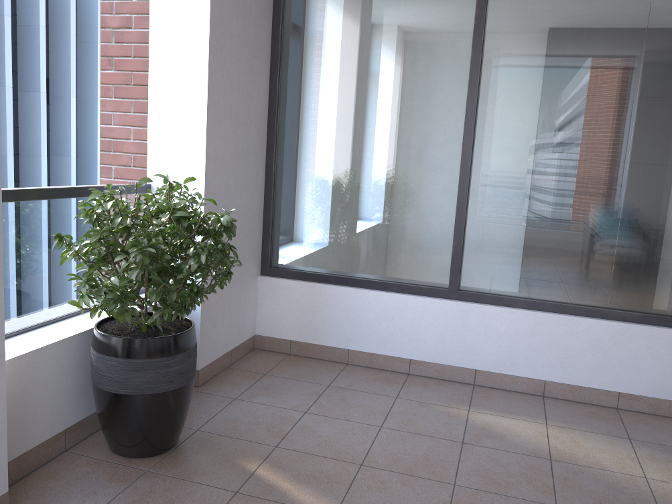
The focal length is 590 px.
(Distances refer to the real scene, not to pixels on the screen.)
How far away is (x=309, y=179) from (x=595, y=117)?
171 cm

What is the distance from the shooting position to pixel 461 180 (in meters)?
3.51

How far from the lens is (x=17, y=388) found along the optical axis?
7.35 ft

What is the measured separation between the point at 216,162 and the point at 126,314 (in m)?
1.15

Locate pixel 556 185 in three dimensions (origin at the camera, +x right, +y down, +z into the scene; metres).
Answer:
(1.26, -0.38, 3.39)

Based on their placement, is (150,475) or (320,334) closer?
(150,475)

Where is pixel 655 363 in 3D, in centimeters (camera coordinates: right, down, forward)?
(177, 62, 330)

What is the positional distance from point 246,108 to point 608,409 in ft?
8.88

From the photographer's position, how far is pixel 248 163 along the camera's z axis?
3.61 metres

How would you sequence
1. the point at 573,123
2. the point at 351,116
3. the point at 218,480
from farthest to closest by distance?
the point at 351,116
the point at 573,123
the point at 218,480

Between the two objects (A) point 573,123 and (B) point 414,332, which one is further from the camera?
(B) point 414,332

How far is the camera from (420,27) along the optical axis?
3.49 meters

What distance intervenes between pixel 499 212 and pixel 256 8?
186 cm

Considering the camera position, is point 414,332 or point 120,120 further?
point 414,332

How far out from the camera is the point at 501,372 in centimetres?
356

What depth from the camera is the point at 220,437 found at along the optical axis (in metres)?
2.74

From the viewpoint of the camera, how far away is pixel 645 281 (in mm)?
3318

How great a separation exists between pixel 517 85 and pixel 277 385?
2.19 m

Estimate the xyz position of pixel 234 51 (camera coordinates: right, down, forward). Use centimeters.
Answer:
(-56, -111, 329)

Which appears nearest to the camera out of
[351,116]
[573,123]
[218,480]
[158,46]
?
[218,480]

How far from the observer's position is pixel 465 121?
136 inches

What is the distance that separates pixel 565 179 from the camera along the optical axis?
3371mm

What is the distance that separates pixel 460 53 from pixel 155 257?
7.11 feet
